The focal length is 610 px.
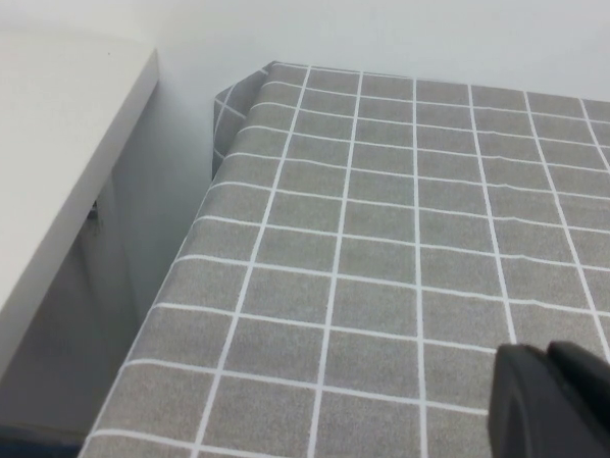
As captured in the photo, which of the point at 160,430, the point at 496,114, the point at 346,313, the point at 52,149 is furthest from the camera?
the point at 496,114

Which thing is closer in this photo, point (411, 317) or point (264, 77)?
point (411, 317)

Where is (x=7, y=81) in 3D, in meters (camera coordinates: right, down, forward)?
(-0.247, -0.123, 0.516)

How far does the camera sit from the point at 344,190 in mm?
422

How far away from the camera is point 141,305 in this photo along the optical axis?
0.80m

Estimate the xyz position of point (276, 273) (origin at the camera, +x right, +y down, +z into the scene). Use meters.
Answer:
(-0.016, 0.026, 0.350)

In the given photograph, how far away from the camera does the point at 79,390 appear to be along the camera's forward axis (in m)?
0.74

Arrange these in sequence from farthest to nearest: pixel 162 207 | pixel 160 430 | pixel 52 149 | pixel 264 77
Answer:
pixel 162 207 > pixel 264 77 > pixel 52 149 > pixel 160 430

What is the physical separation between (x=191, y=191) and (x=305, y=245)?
13.23 inches

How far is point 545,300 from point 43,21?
19.57 inches

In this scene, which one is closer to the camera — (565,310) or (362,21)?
(565,310)

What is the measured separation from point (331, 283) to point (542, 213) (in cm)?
16.3

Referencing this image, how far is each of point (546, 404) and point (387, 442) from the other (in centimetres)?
19.5

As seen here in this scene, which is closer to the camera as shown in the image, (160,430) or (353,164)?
(160,430)

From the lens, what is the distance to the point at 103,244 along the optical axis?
62.9 centimetres

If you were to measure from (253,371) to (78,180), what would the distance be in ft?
0.69

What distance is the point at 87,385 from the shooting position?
2.430 ft

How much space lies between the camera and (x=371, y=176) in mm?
436

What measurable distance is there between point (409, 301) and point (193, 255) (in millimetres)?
127

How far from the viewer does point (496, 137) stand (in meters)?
0.49

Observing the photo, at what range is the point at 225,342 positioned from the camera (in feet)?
1.01

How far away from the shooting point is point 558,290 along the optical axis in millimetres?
355

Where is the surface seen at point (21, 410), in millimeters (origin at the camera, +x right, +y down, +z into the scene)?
(-336, 216, 734)
